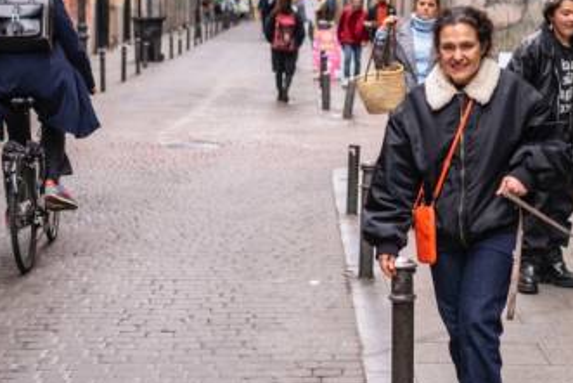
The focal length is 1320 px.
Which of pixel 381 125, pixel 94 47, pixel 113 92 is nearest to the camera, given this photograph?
pixel 381 125

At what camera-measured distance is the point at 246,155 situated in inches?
575

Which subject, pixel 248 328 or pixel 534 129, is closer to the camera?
pixel 534 129

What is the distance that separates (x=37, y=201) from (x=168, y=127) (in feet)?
28.0

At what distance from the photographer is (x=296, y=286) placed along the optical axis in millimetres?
8092

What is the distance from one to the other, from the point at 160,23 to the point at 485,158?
27.2m

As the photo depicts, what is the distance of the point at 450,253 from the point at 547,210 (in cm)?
326

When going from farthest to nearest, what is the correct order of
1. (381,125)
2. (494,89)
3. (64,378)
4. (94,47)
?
1. (94,47)
2. (381,125)
3. (64,378)
4. (494,89)

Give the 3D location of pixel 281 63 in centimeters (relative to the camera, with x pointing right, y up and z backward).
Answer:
(-8, 209, -2154)

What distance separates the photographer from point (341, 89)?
24364mm

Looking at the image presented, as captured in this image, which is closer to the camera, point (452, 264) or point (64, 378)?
point (452, 264)

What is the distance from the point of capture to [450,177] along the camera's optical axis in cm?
462

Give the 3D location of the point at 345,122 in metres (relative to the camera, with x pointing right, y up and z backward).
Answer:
(0.83, 0.97, -18.49)

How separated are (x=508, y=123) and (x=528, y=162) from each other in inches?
6.0

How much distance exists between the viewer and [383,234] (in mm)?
4618

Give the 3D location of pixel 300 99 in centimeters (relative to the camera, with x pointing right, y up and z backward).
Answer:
(24, 156, -2238)

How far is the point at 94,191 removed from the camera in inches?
463

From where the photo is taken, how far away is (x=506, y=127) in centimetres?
459

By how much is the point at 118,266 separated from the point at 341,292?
1576 mm

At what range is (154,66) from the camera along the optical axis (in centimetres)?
3062

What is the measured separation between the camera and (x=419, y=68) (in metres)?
9.43

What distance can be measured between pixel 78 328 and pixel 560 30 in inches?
122

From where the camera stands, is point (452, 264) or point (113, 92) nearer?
point (452, 264)
